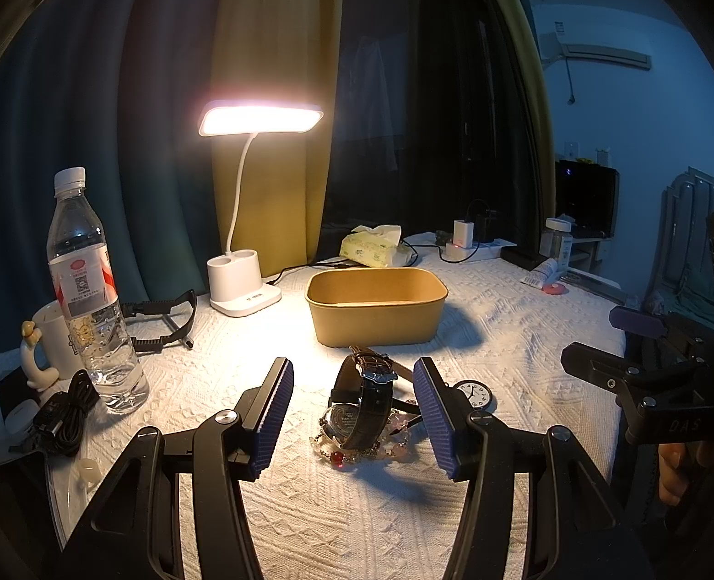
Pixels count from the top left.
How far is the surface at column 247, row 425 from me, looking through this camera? I'd estimate 72 mm.
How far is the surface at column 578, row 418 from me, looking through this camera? I'd estimate 179 mm.
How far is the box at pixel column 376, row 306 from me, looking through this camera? I'd estimate 287 mm.
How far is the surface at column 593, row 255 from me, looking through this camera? I'd estimate 1208 mm.
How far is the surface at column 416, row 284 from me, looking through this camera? I'd estimate 393 mm.
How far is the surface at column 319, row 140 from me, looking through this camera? I'd estimate 475 mm.
